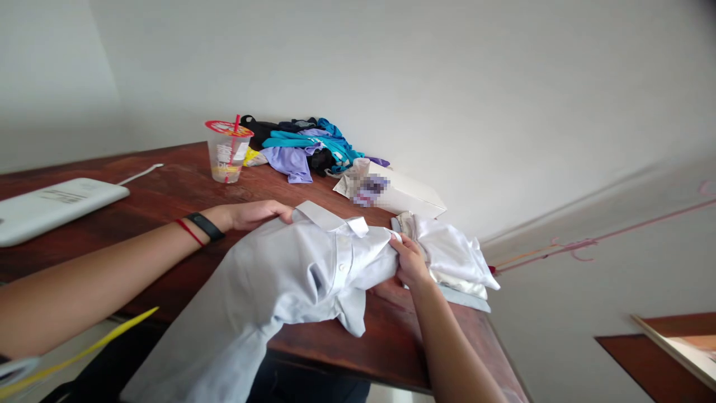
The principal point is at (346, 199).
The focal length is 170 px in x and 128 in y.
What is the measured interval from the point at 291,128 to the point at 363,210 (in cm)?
55.8

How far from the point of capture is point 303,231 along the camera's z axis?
265 mm

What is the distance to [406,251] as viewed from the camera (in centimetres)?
33.7

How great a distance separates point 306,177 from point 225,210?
14.90 inches

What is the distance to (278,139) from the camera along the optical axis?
2.109ft

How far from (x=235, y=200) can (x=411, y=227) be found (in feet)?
1.686

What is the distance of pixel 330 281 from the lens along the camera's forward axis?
220 mm

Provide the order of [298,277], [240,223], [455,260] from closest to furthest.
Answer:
[298,277]
[240,223]
[455,260]

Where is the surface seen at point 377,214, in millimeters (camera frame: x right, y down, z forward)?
(111, 73, 628)

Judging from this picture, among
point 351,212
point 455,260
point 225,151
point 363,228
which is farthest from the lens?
point 351,212

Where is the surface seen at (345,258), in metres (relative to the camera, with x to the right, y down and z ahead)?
(-0.002, 0.113, 0.251)

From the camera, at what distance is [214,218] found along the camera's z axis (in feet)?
0.885

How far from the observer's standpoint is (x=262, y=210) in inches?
10.88

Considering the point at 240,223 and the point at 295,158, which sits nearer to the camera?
the point at 240,223

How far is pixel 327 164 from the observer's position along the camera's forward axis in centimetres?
69.3

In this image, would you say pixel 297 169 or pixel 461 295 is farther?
pixel 297 169

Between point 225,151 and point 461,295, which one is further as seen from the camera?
point 461,295

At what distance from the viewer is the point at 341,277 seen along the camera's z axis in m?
0.239

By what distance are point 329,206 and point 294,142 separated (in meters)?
0.357

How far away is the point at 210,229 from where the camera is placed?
0.852 feet

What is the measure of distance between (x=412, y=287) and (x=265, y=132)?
2.518 feet

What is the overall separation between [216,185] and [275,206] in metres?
0.270

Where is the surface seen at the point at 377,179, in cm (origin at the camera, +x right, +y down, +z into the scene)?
(10.3, -8.6, 57.6)
